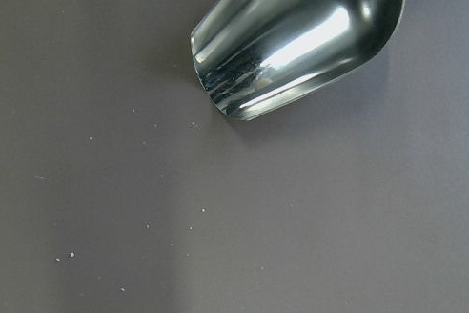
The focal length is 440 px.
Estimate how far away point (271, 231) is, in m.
0.332
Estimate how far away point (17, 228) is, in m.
0.326
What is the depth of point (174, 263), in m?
0.332
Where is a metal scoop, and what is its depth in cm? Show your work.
Position in the image: (265, 49)
Endpoints: (193, 56), (373, 56)
Size in the image = 373 − 193 = 180 px
Actual size ≈ 12.2 cm
Distance = focal length × actual size / size in the image = 440 × 12.2 / 180 = 29.8 cm
